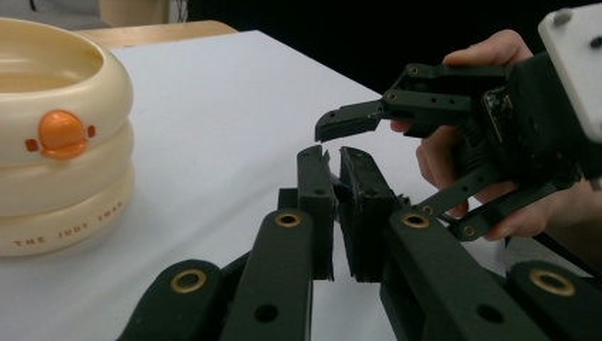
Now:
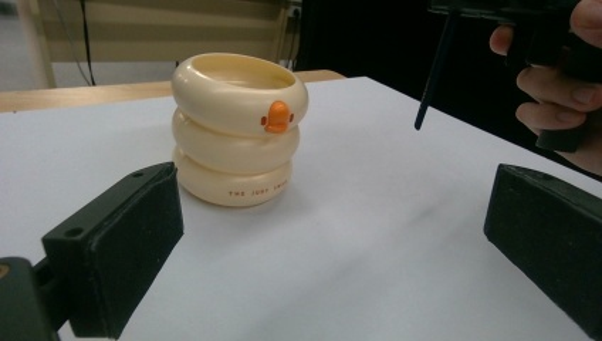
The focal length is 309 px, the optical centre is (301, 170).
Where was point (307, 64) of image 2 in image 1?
[201, 9]
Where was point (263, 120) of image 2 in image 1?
[30, 144]
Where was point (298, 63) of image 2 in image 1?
[190, 8]
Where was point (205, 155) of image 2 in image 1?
out of view
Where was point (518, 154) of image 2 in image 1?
hidden
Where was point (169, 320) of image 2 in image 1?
out of view
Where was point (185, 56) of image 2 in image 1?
out of view
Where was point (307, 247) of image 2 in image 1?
hidden
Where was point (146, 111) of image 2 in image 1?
out of view
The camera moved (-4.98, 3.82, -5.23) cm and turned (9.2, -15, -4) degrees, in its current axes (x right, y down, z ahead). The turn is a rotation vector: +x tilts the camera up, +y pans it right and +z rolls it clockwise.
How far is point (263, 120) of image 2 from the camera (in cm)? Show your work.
Same point in image 1: (30, 144)
Lens distortion: small
With the camera's turn undone = (30, 144) rotated by (-9.2, 15, 4) degrees = (150, 181)
Parallax in x = 150 − 263 = -113 px
Pixels from centre = 150 − 301 = -151 px
Depth = (focal length × move right − pixels from centre × move ahead) ÷ parallax = (309 × (-4.98) − (-151) × (-5.23)) ÷ (-113) = (-1538.82 − 789.73) ÷ (-113) = -2328.55 ÷ (-113) = 20.6 cm
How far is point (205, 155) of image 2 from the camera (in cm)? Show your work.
Same point in image 1: out of view, so can't triangulate
Estimated depth ≈ 22.3 cm
